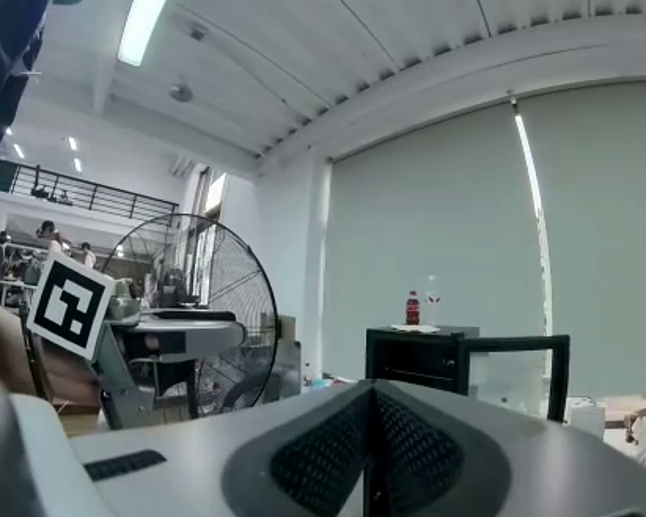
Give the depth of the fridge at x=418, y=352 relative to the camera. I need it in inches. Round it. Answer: About 33 inches
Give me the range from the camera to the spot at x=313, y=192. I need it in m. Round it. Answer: About 2.39 metres
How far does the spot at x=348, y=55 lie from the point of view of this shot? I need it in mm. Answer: About 1608 millimetres
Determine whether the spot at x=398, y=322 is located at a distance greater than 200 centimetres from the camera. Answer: No
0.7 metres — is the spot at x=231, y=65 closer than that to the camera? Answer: No
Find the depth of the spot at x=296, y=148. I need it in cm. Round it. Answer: About 265 centimetres
